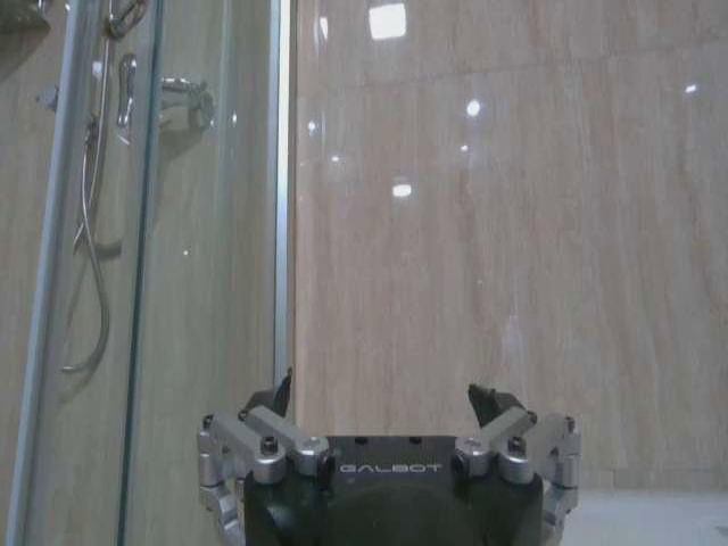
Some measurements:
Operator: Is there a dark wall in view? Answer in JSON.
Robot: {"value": false}
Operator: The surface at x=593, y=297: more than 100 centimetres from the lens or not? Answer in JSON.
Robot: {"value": false}
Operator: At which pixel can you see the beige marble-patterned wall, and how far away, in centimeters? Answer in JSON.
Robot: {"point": [489, 228], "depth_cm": 72.9}
